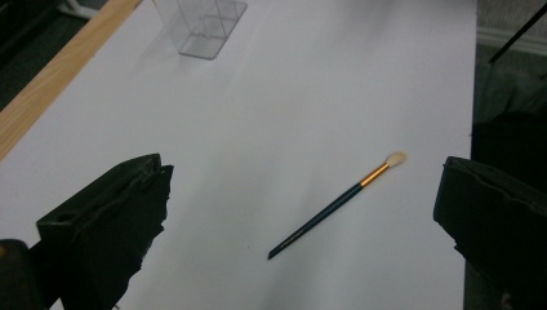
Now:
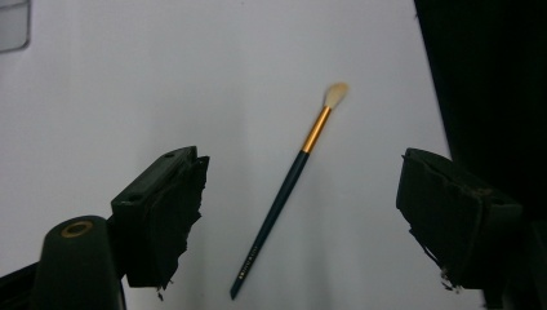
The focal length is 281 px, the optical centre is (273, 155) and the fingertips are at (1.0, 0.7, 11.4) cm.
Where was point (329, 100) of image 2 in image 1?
[390, 160]
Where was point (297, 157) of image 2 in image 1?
[353, 187]
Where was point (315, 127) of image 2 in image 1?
[373, 173]
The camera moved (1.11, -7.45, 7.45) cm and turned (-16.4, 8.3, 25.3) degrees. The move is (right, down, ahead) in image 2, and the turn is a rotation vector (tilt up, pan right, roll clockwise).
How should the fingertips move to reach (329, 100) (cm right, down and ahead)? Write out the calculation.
Same point in image 1: (390, 160)
Lens distortion: small
Without the rotation = (390, 160) rotated by (16.4, -8.3, -25.3) degrees = (324, 39)
Parallax in y = 39 - 100 = -61 px
Pixels from centre = 39 - 155 = -116 px
Depth = (focal length · move down - pixels from centre · move ahead) / parallax = (281 · (-7.45) - (-116) · 7.45) / (-61) = (-2093.45 - (-864.2)) / (-61) = -1229.25 / (-61) = 20.2 cm
Right of the camera = (x - centre x) · depth / focal length = (329 - 273) · 20.2 / 281 = 4.0 cm
Down from the camera = (y - centre y) · depth / focal length = (100 - 155) · 20.2 / 281 = -4.0 cm
Offset = (right, down, depth) - fingertips = (4.0, -4.0, 20.2) - (1.0, 0.7, 11.4) = (3.0, -4.7, 8.8) cm
Would the fingertips close on that exact spot? no
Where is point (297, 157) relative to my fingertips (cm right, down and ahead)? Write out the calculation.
Same point in image 1: (353, 187)
Lens distortion: small
Without the rotation = (353, 187) rotated by (16.4, -8.3, -25.3) degrees = (301, 80)
Parallax in y = 80 - 157 = -77 px
Pixels from centre = 80 - 155 = -75 px
Depth = (focal length · move down - pixels from centre · move ahead) / parallax = (281 · (-7.45) - (-75) · 7.45) / (-77) = (-2093.45 - (-558.75)) / (-77) = -1534.7 / (-77) = 19.9 cm
Right of the camera = (x - centre x) · depth / focal length = (297 - 273) · 19.9 / 281 = 1.7 cm
Down from the camera = (y - centre y) · depth / focal length = (157 - 155) · 19.9 / 281 = 0.1 cm
Offset = (right, down, depth) - fingertips = (1.7, 0.1, 19.9) - (1.0, 0.7, 11.4) = (0.7, -0.6, 8.5) cm
Would the fingertips close on that exact spot? no
